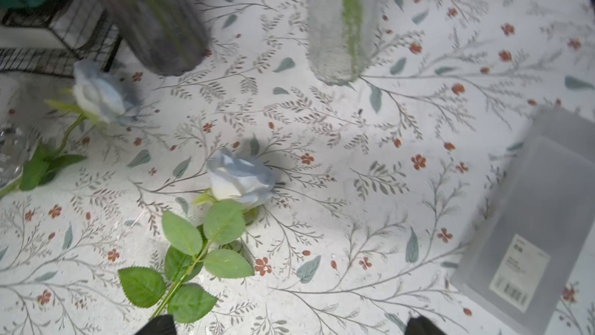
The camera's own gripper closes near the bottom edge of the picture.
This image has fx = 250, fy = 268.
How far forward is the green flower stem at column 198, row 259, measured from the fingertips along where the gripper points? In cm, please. 14.2 centimetres.
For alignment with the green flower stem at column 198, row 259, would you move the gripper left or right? Left.
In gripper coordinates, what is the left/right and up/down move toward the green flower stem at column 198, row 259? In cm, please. Left 10.2 centimetres, down 9.6 centimetres.
